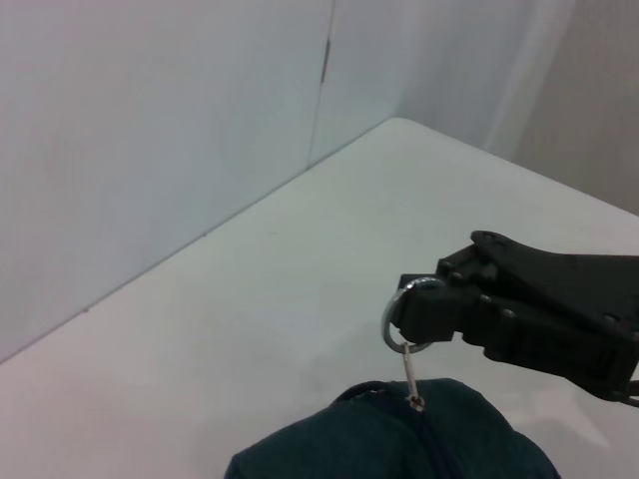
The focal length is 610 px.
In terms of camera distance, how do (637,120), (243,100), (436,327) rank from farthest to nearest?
(637,120) > (243,100) > (436,327)

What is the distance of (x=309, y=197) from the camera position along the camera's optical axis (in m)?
0.631

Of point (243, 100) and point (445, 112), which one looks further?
point (445, 112)

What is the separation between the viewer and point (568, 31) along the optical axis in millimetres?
1375

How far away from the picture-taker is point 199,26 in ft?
1.372

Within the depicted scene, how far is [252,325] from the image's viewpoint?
487 mm

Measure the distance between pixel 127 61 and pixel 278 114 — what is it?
0.199 metres

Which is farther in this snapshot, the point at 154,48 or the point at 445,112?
the point at 445,112

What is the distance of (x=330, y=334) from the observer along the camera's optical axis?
0.495 m

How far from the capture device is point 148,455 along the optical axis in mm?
391

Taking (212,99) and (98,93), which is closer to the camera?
(98,93)

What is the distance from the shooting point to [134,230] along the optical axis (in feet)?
1.542

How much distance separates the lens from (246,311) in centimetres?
49.7

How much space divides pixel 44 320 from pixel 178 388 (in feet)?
0.351

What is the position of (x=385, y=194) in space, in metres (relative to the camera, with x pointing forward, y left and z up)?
(0.658, -0.079, 0.052)

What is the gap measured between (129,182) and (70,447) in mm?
181

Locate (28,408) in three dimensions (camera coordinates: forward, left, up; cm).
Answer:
(40.0, 18.5, -10.9)

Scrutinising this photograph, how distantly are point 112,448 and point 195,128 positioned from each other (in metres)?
0.236

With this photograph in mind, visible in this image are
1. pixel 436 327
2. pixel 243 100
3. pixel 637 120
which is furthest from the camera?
pixel 637 120

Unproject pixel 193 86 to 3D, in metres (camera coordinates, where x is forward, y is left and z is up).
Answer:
(0.444, 0.087, 0.113)

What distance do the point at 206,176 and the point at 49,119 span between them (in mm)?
172

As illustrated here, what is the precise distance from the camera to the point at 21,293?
0.405 m

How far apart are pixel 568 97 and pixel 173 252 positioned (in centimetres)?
119.9
